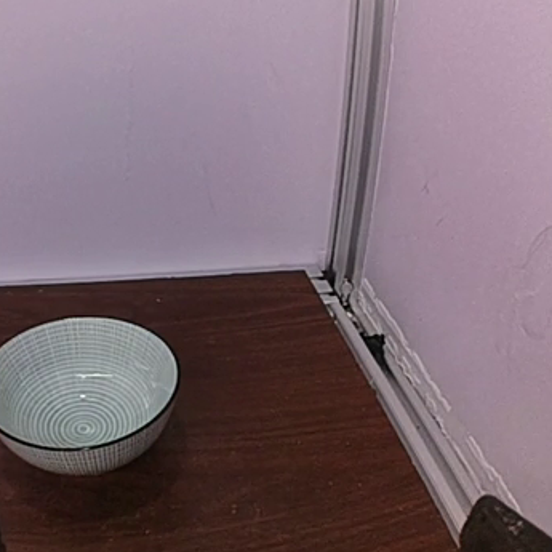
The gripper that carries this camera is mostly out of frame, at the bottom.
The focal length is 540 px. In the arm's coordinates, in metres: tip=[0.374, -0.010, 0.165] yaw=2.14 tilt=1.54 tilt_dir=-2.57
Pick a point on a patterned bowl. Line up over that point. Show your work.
Patterned bowl: pixel (76, 392)
Spot straight below the gripper: below the picture
Gap right in the picture ≈ -0.089 m
Gap up in the picture ≈ 0.184 m
Picture right, in the arm's axes = (cos(yaw), sin(yaw)) = (cos(2.14), sin(2.14)) = (-0.539, 0.842)
Picture up, in the arm's axes = (-sin(yaw), cos(yaw)) = (-0.842, -0.539)
Move = gap right · picture right + gap up · picture up = -0.089 · (-0.539, 0.842) + 0.184 · (-0.842, -0.539) = (-0.107, -0.174) m
New position = tip + move = (0.374, -0.010) + (-0.107, -0.174) = (0.267, -0.184) m
Length of the move = √((-0.107)² + (-0.174)²) = 0.204 m
Already lined up (within 0.02 m)? 0.204 ≥ 0.02, so no
